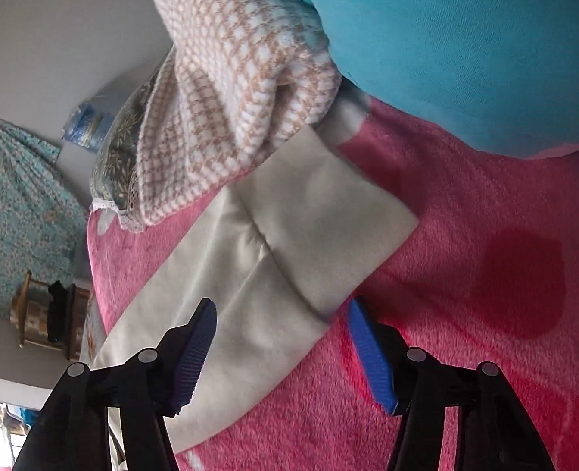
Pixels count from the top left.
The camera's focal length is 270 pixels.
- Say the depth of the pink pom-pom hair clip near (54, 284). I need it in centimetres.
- I can't answer that: there isn't a pink pom-pom hair clip in the photo.
- Who is nearer to the camera, the spot at pixel (205, 223) or the pink blanket near (470, 322)?
- the pink blanket near (470, 322)
- Quick one: depth of the spot at pixel (103, 213), in centimetres?
- about 37.9 centimeters
- depth of the checked brown-and-white blanket near (242, 67)
I need it in centimetres.
- about 12.6 centimeters
